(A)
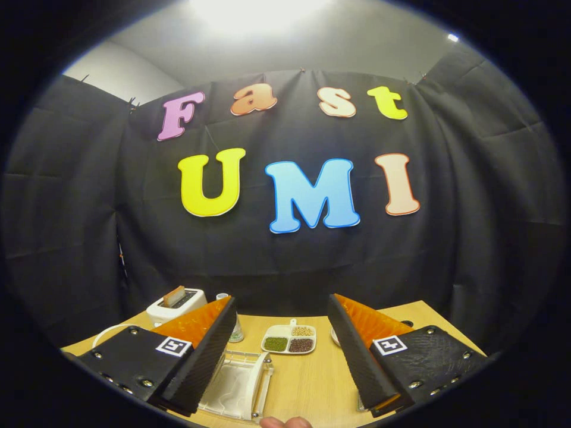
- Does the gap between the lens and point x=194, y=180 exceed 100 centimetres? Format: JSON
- {"value": false}
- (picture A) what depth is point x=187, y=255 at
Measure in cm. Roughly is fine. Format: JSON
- {"value_cm": 73}
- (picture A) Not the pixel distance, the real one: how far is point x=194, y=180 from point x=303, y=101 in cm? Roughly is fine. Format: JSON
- {"value_cm": 63}
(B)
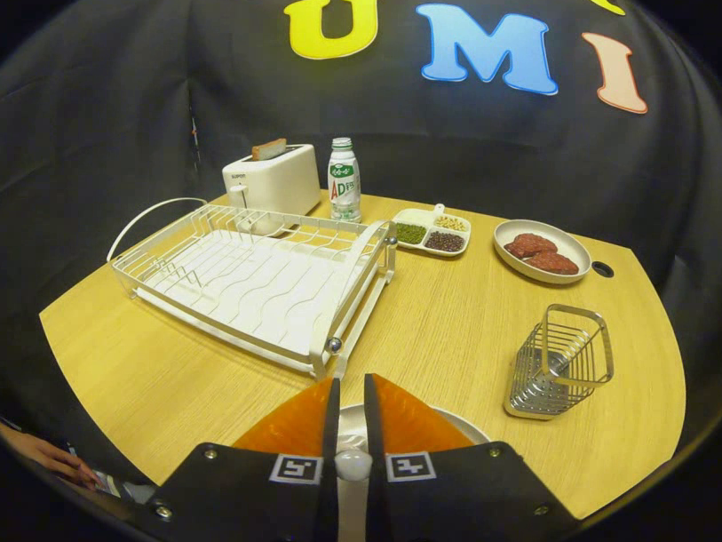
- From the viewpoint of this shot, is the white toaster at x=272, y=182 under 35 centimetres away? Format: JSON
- {"value": false}
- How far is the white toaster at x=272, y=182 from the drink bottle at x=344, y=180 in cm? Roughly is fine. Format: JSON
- {"value_cm": 13}
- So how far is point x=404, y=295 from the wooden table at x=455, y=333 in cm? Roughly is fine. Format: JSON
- {"value_cm": 10}
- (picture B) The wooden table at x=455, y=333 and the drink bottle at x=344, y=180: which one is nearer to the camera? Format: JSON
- {"value": "wooden table"}
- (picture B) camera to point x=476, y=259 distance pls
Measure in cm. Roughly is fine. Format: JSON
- {"value_cm": 48}
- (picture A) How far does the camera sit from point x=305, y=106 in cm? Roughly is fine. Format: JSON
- {"value_cm": 75}
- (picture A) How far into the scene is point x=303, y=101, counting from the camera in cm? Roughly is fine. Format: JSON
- {"value_cm": 76}
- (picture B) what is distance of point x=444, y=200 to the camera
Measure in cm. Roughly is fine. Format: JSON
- {"value_cm": 75}
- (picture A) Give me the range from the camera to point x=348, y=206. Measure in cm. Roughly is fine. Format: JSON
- {"value_cm": 72}
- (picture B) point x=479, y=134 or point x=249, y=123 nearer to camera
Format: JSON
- {"value": "point x=479, y=134"}
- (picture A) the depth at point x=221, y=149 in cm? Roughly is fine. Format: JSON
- {"value_cm": 75}
